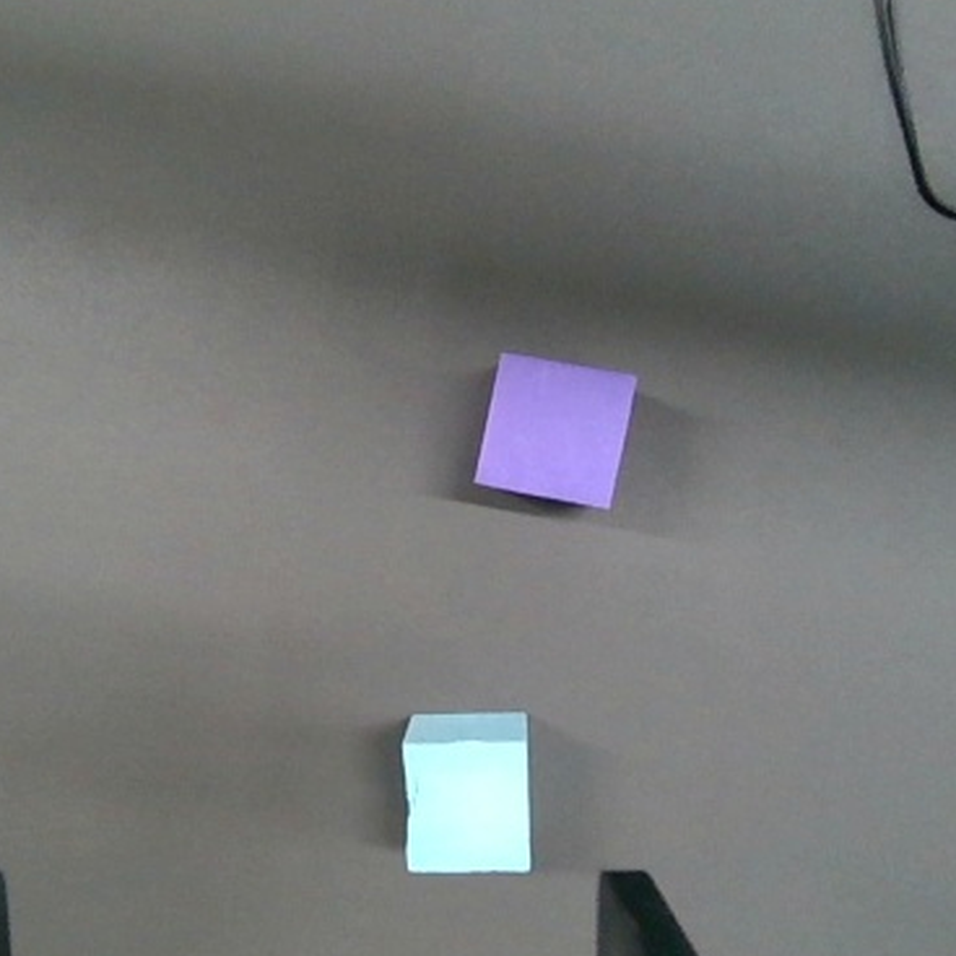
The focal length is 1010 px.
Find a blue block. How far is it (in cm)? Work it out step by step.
Position in the image: (468, 793)
Edge pixels: (406, 793), (531, 793)
Size in the image = 531 - 406 = 125 px
Physical size ≈ 5.7 cm
Depth = focal length * physical size / size in the image = 1010 * 5.7 / 125 = 46.1 cm
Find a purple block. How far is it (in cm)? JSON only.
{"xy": [559, 429], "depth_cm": 45.3}
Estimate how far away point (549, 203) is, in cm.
50.2
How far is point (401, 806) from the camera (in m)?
0.537
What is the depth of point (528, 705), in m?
0.523
